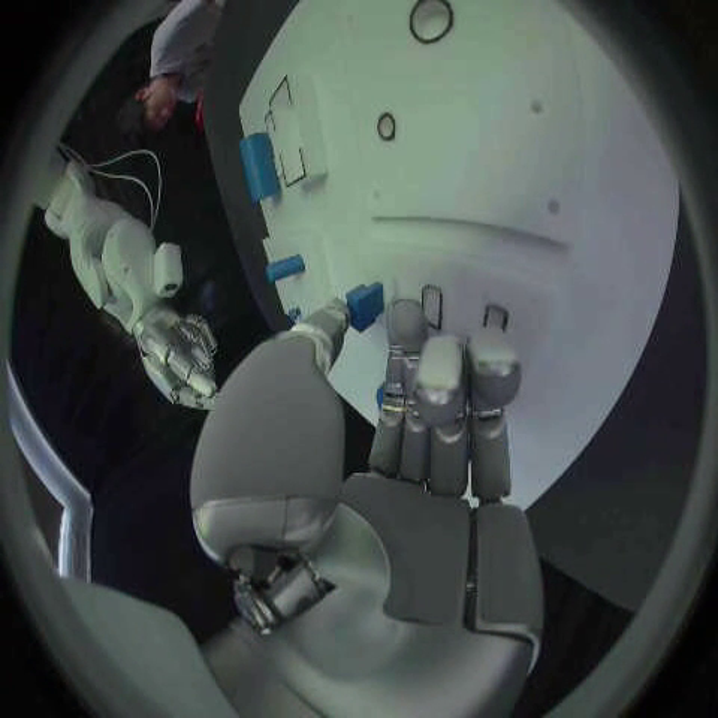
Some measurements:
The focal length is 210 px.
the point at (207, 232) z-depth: 41.0cm
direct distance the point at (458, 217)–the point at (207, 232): 60.5cm
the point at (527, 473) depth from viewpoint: 11.5cm
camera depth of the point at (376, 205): 11.0cm
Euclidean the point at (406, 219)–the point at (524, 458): 15.3cm
